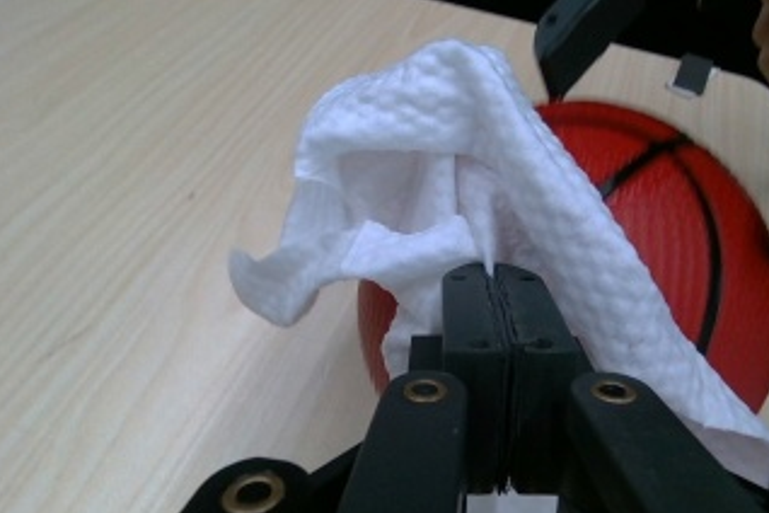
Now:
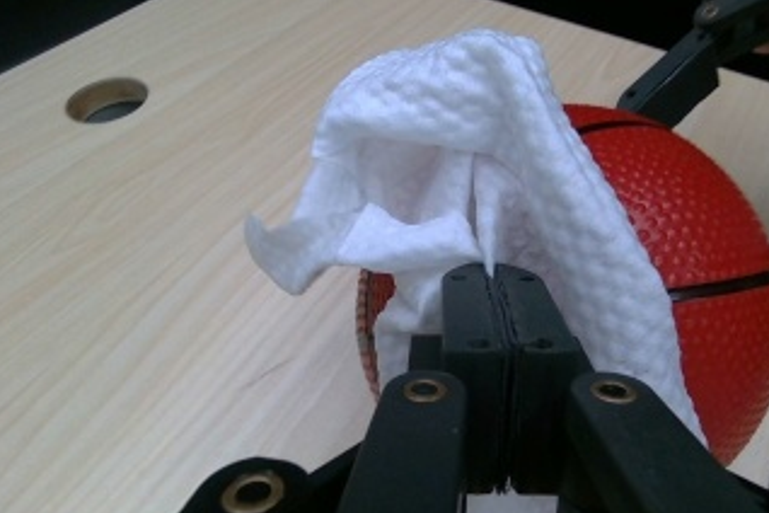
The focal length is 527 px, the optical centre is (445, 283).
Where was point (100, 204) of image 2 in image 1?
out of view
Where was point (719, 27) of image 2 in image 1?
moved
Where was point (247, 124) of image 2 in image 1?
[40, 105]
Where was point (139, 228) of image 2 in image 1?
out of view
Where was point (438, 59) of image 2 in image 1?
moved
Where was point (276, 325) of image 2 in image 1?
[77, 296]
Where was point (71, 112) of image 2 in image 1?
out of view
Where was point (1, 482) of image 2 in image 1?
out of view
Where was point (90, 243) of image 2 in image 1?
out of view
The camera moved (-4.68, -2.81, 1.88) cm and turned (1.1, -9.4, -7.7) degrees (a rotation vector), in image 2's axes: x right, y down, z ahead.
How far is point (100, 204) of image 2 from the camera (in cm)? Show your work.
In image 1: out of view, so can't triangulate
Estimated depth: about 28.0 cm
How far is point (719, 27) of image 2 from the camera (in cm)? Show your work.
In image 1: it moved, so can't triangulate
Estimated depth: about 16.6 cm
